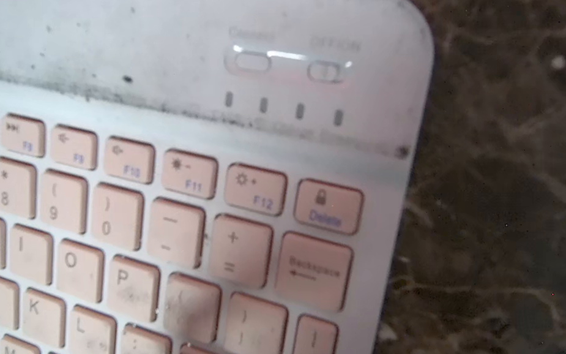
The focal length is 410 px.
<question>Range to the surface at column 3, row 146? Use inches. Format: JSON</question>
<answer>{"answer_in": 4.1}</answer>
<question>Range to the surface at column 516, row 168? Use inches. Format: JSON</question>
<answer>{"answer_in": 3.3}</answer>
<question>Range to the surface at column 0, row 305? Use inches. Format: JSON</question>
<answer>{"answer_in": 4.4}</answer>
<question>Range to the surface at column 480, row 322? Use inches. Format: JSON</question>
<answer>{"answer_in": 3.6}</answer>
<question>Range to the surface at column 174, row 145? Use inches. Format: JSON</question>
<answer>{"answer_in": 3.8}</answer>
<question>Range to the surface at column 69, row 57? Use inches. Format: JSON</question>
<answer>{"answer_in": 3.9}</answer>
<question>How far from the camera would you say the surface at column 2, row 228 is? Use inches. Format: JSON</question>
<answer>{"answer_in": 4.3}</answer>
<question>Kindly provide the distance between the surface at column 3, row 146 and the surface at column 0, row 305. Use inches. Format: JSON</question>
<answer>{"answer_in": 1.7}</answer>
